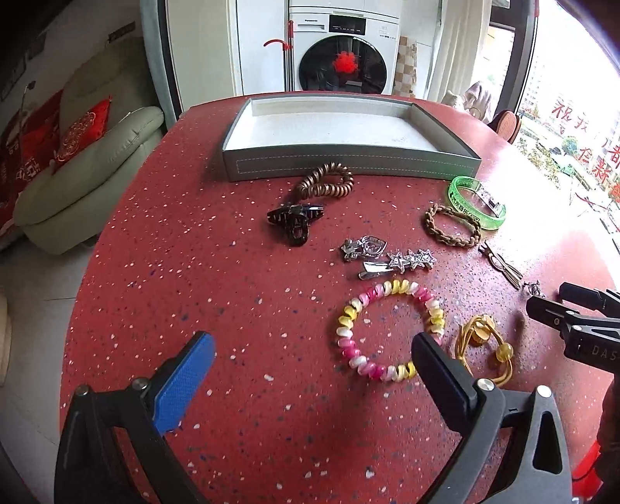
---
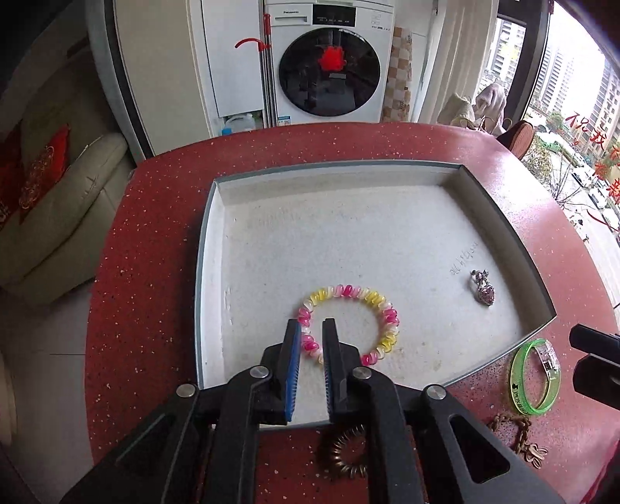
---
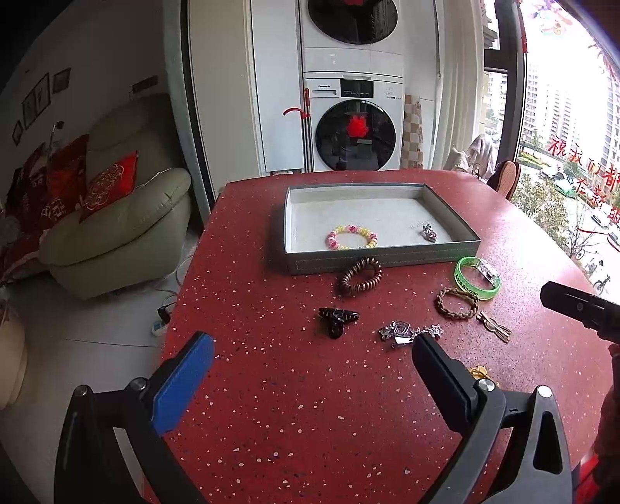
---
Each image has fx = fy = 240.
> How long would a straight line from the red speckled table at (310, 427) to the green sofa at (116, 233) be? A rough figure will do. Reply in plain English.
From the red speckled table at (310, 427) to the green sofa at (116, 233) it is 104 cm.
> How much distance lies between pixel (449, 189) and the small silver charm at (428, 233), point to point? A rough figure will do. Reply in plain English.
Measured in 3D, the distance from pixel (449, 189) to the small silver charm at (428, 233) is 28 cm.
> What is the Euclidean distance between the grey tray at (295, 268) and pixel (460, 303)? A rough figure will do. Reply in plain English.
The direct distance between the grey tray at (295, 268) and pixel (460, 303) works out to 22 cm.
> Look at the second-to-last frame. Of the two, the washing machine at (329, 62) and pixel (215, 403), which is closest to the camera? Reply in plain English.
Weighing the washing machine at (329, 62) against pixel (215, 403) for camera distance, the nearer is pixel (215, 403).
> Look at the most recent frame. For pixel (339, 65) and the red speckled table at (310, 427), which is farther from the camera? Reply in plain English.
When pixel (339, 65) and the red speckled table at (310, 427) are compared by camera distance, the farther is pixel (339, 65).
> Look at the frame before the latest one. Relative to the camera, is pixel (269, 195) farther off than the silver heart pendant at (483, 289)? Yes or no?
yes
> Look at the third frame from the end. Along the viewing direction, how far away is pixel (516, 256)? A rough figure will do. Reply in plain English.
The distance from the camera to pixel (516, 256) is 18 cm.
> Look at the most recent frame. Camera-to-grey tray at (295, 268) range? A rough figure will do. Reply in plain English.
The z-distance from the camera to the grey tray at (295, 268) is 30 cm.
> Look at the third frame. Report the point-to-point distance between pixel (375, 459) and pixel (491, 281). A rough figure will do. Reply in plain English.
The direct distance between pixel (375, 459) and pixel (491, 281) works out to 29 cm.
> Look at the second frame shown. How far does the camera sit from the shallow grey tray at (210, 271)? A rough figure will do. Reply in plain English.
In camera coordinates, the shallow grey tray at (210, 271) has a depth of 17 cm.
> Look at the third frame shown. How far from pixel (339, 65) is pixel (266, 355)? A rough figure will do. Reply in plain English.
As the crow flies, pixel (266, 355) to pixel (339, 65) is 140 cm.
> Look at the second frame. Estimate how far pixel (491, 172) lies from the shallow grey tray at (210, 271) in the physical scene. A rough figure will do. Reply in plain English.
The actual distance between the shallow grey tray at (210, 271) and pixel (491, 172) is close to 44 cm.
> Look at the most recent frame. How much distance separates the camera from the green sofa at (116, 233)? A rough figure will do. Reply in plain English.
The distance between the lens and the green sofa at (116, 233) is 75 cm.
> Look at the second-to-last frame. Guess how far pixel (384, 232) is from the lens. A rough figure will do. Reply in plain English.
The camera sees pixel (384, 232) at a depth of 21 cm.
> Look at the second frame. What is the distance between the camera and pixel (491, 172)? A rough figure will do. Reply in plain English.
The picture puts pixel (491, 172) at a depth of 30 cm.
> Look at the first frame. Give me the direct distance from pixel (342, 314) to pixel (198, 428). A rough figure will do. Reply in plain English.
From pixel (342, 314) to pixel (198, 428) it is 11 cm.
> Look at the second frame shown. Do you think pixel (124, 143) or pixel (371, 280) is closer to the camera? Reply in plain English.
Of pixel (124, 143) and pixel (371, 280), the camera is closer to pixel (371, 280).
